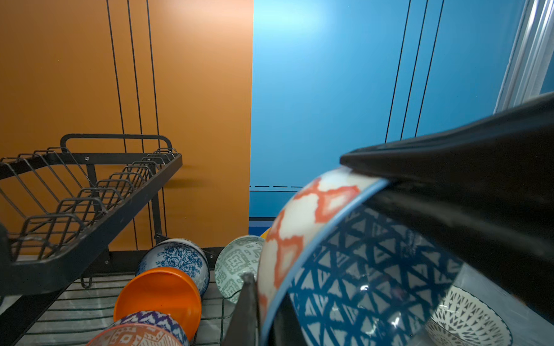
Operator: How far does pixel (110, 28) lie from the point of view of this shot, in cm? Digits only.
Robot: 37.6
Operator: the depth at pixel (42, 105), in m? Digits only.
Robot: 0.395
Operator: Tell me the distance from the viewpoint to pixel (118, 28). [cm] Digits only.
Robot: 37.8
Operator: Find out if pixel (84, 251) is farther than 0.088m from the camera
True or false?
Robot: True.
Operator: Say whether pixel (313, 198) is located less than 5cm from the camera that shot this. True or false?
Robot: False.
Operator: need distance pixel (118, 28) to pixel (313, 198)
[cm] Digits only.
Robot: 51.5
